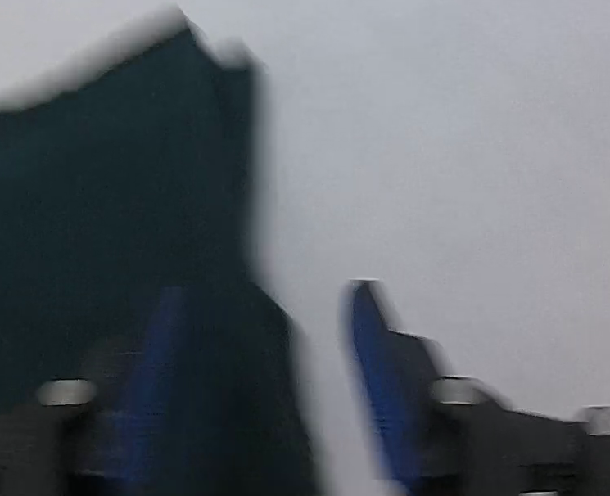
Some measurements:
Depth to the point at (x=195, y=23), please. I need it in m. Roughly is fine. 0.35 m.
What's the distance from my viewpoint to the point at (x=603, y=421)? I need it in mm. 77 mm.
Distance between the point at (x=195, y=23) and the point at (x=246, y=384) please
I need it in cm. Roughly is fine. 27 cm.
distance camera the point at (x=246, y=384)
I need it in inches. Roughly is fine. 8 in.
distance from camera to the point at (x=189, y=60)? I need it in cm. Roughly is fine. 30 cm.
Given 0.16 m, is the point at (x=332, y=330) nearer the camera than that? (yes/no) No.
